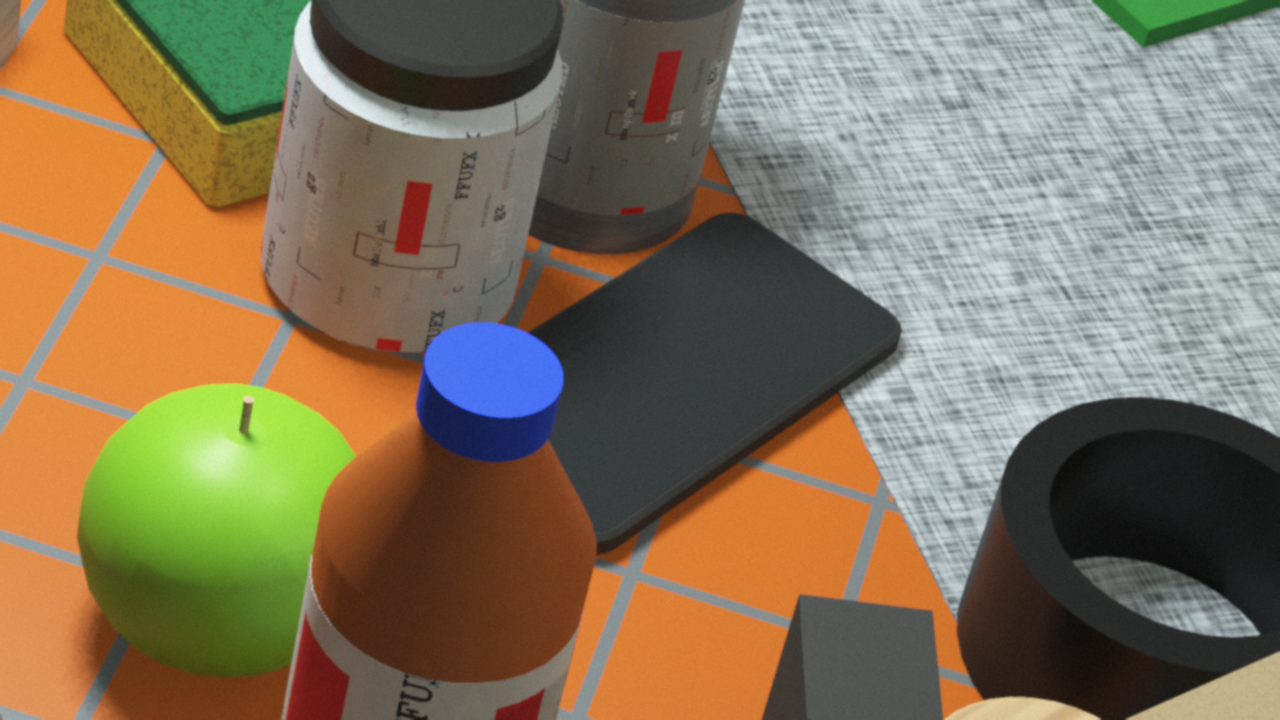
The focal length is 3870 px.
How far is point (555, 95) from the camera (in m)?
1.033
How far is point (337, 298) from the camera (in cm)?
105.1
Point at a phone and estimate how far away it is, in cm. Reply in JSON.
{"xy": [699, 366], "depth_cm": 107.4}
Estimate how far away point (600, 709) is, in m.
0.981
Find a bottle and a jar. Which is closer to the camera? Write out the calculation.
Bottle: at (450, 551), depth ≈ 83.1 cm
Jar: at (409, 164), depth ≈ 101.6 cm
Depths: 83.1 < 101.6
Answer: bottle
